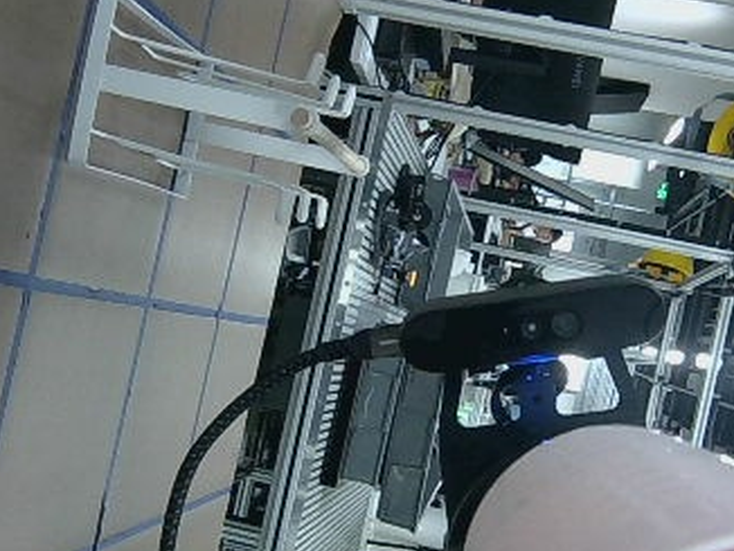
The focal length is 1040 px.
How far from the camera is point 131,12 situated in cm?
82.8

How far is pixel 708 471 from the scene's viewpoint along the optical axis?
169 millimetres

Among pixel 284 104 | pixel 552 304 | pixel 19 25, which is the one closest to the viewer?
pixel 552 304

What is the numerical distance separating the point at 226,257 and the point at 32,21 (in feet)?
1.740

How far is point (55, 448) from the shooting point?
0.857 metres

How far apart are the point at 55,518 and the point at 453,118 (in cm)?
131.6

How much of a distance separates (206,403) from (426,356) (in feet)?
3.113

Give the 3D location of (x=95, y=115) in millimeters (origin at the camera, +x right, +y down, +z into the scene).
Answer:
(-204, -120, 805)

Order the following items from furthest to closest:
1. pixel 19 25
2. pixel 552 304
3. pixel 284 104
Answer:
pixel 284 104
pixel 19 25
pixel 552 304

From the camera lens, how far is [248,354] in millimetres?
1389

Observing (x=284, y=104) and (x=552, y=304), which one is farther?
(x=284, y=104)

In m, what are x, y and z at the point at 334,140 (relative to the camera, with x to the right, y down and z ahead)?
(-0.026, -0.107, 0.843)

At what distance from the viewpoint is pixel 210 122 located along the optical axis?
0.995m

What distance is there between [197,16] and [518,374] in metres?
0.711

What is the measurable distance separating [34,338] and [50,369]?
1.76 inches

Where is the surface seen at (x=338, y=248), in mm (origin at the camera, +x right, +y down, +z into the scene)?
(-52, -50, 1967)

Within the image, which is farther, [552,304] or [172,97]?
[172,97]

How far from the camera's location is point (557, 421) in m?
0.335

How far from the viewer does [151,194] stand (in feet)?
3.114

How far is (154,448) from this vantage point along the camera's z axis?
3.594ft

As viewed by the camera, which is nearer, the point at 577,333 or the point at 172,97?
the point at 577,333

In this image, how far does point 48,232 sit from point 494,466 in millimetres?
519

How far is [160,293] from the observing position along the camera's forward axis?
40.12 inches
